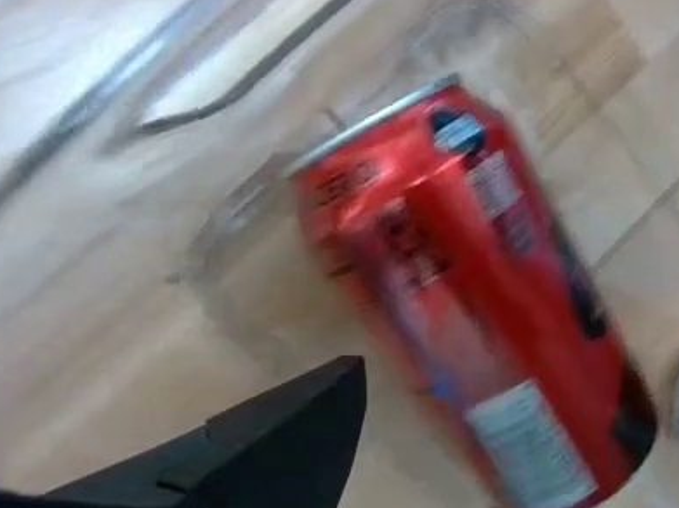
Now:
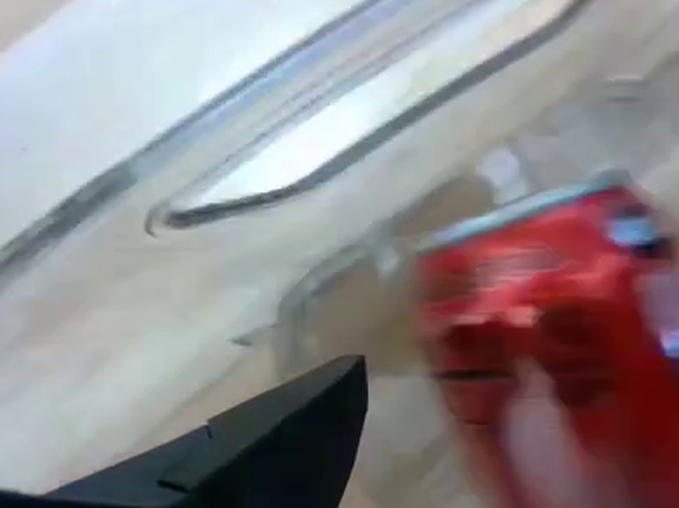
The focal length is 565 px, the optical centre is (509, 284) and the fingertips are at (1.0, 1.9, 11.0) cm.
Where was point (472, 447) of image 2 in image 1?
[366, 320]
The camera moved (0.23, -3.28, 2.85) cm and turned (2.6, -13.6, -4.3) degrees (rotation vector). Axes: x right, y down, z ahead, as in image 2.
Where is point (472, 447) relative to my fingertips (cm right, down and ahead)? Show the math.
Match in image 1: (366, 320)
Lens distortion: small
With the camera's turn undone = (366, 320) rotated by (-2.6, 13.6, 4.3) degrees = (500, 339)
Parallax in y = 339 - 447 = -108 px
Pixels from centre = 339 - 284 = 55 px
Depth = (focal length * move down - pixels from centre * move ahead) / parallax = (565 * (-3.28) - 55 * 2.85) / (-108) = (-1853.2 - 156.75) / (-108) = -2009.95 / (-108) = 18.6 cm
Right of the camera = (x - centre x) * depth / focal length = (472 - 509) * 18.6 / 565 = -1.2 cm
Down from the camera = (y - centre y) * depth / focal length = (447 - 284) * 18.6 / 565 = 5.4 cm
From the fingertips = (right, down, depth) - fingertips = (-1.2, 5.4, 18.6) - (1.0, 1.9, 11.0) = (-2.2, 3.5, 7.6) cm
Between the fingers? no
